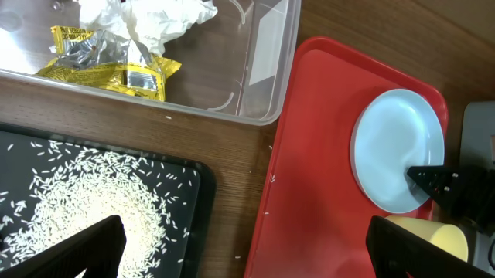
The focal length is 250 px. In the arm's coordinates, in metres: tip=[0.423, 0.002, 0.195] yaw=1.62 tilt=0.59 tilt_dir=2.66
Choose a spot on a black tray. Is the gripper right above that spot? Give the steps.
Black tray: at (19, 161)
Going straight down, the gripper lands at: (190, 175)
Gap right in the image: about -0.159 m
Gap up in the image: about 0.018 m
Image right, in the arm's axes = (cos(yaw), sin(yaw)) = (cos(1.62), sin(1.62)) = (-0.049, 0.999)
Image up, in the arm's axes = (-sin(yaw), cos(yaw)) = (-0.999, -0.049)
Move = gap right * image right + gap up * image up = -0.159 * (-0.049, 0.999) + 0.018 * (-0.999, -0.049) = (-0.010, -0.160) m
Target = tip + move = (0.423, 0.002) + (-0.010, -0.160) = (0.413, -0.158) m
Distance to move = sqrt((-0.010)^2 + (-0.160)^2) = 0.160 m
Lined up (within 0.02 m)? 0.160 >= 0.02, so no
